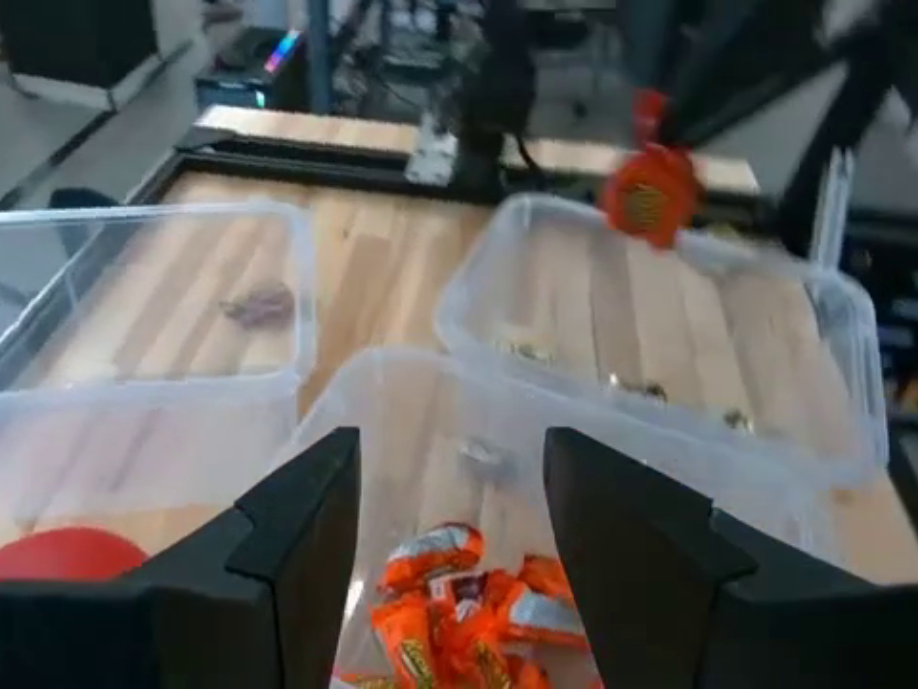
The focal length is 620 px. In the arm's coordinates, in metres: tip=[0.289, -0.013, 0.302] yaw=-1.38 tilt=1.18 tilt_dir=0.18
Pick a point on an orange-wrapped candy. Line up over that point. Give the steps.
Orange-wrapped candy: at (442, 552)
Going straight down, the gripper lands: below the picture
Error right in the picture ~ 0.020 m
Error up in the picture ~ 0.139 m
Picture right, in the arm's axes = (cos(yaw), sin(yaw)) = (cos(-1.38), sin(-1.38)) = (0.190, -0.982)
Picture up, in the arm's axes = (-sin(yaw), cos(yaw)) = (0.982, 0.190)
Move = error right * picture right + error up * picture up = 0.020 * (0.190, -0.982) + 0.139 * (0.982, 0.190) = (0.140, 0.007) m
New position = tip + move = (0.289, -0.013) + (0.140, 0.007) = (0.429, -0.006) m
Distance to move = sqrt(0.140**2 + 0.007**2) = 0.140 m
Lined up before the move (within 0.02 m)? 0.140 >= 0.02, so no
